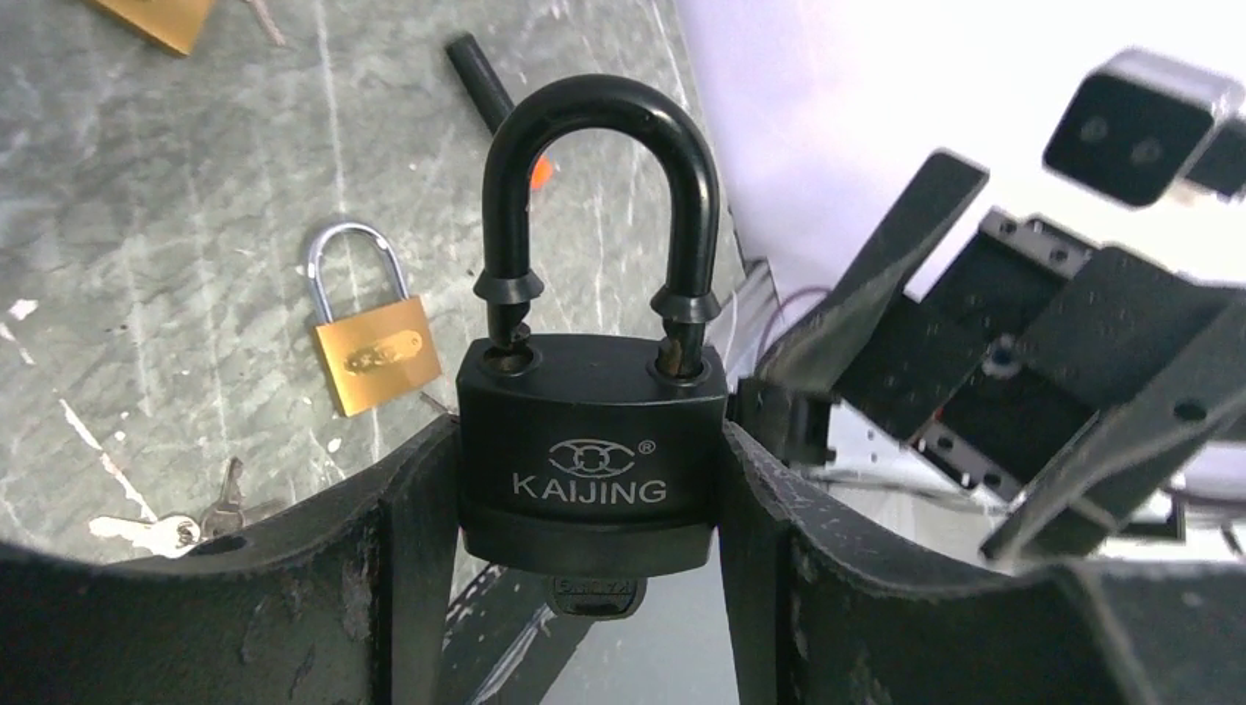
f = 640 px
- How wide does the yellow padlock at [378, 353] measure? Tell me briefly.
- The yellow padlock at [378, 353] is approximately 2.3in in width.
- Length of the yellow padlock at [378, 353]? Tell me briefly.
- The estimated length of the yellow padlock at [378, 353] is 3.9in.
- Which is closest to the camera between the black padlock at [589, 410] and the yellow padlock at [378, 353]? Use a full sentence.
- Of the black padlock at [589, 410] and the yellow padlock at [378, 353], nearest the camera position is the black padlock.
